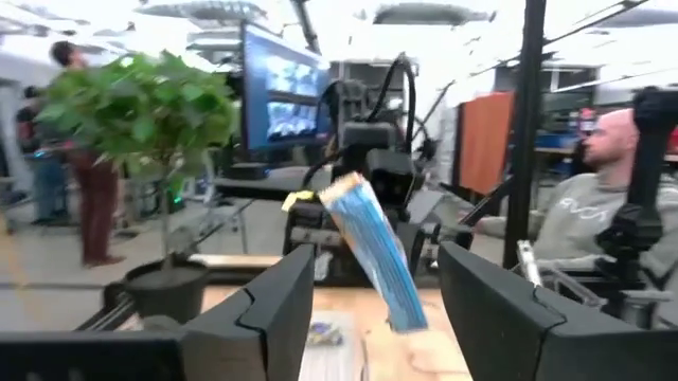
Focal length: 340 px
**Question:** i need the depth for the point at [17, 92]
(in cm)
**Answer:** Close to 408.5 cm.

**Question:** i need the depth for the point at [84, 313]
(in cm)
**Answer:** Close to 224.5 cm.

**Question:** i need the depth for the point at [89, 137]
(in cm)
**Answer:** Close to 44.2 cm.

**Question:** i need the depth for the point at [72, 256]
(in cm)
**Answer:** Close to 321.8 cm.

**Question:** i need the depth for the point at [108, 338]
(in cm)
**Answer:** Close to 3.5 cm.

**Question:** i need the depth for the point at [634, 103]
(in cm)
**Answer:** Close to 67.2 cm.

